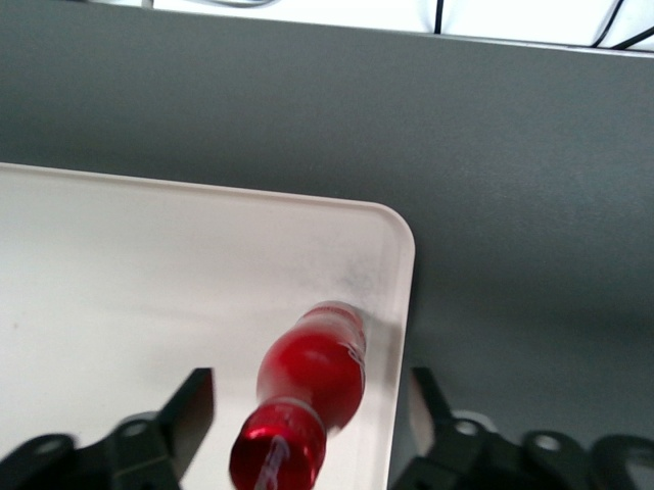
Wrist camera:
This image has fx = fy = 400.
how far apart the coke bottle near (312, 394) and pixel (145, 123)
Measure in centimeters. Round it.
26 centimeters

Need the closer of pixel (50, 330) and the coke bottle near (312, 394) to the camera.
the coke bottle near (312, 394)

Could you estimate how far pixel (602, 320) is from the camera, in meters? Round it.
0.29 meters

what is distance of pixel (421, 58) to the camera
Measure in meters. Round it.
0.30 meters

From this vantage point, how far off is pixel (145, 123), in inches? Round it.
12 inches

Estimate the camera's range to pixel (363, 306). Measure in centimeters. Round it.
30 centimeters

